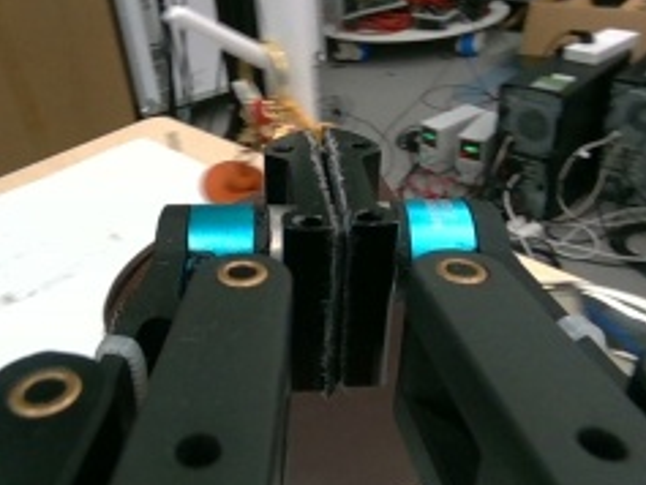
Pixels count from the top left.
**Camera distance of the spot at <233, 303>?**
~2.7 in

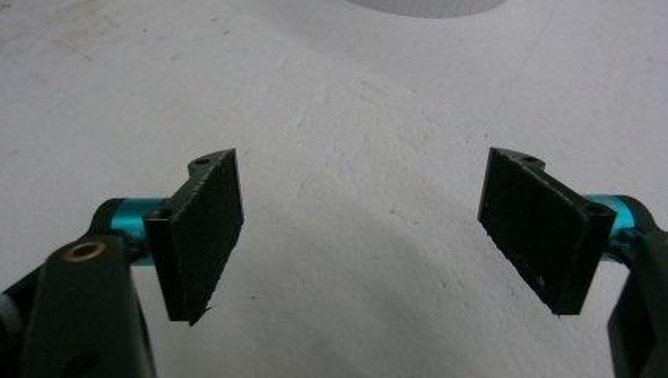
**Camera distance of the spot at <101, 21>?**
~7.5 in

